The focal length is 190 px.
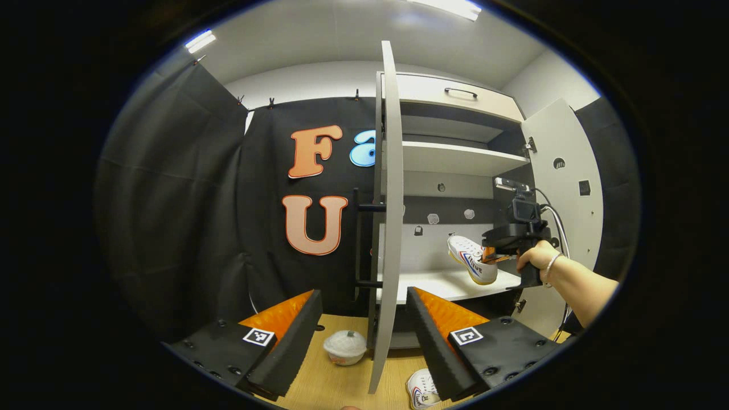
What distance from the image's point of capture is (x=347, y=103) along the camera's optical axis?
0.874 metres

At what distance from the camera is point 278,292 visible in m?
0.873

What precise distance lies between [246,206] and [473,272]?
1.068 m

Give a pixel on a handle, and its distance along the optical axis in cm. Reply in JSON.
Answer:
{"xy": [461, 91], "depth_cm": 41.5}

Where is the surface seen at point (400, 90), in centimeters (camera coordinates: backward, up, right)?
(-43.5, 39.3, 10.9)

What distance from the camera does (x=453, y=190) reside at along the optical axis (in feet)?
2.158

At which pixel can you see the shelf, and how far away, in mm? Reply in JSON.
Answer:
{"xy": [443, 283], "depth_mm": 492}

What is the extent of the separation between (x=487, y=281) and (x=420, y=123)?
1.976ft

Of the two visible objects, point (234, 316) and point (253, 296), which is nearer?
point (234, 316)

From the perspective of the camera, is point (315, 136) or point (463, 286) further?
point (315, 136)

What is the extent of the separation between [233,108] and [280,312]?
120.8 cm

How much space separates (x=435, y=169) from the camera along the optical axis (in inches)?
24.70

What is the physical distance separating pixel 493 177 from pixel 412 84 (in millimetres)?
543

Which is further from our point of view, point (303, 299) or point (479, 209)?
point (479, 209)

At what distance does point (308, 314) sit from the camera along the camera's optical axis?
0.342ft

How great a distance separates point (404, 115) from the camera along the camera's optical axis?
1.694 feet

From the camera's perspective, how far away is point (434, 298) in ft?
0.381

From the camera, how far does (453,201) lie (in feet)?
2.158

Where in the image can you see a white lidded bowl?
(345,346)

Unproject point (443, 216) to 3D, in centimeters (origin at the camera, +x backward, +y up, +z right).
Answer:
(-65.9, -4.5, 30.9)
